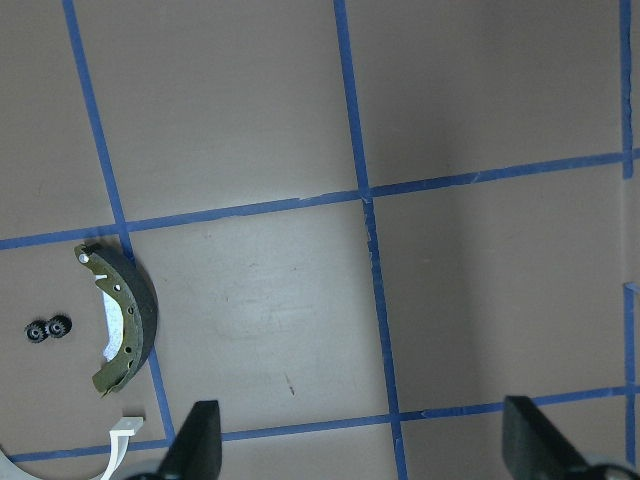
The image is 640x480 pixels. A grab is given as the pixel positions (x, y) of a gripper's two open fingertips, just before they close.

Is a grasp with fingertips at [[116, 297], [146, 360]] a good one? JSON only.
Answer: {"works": false, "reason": "too_narrow"}

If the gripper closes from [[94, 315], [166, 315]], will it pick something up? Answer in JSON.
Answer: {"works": true}

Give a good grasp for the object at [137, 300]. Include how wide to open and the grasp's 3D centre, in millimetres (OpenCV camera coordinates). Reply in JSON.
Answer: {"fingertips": [[97, 316], [163, 315]], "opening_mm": 67, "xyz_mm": [-193, 74, 465]}

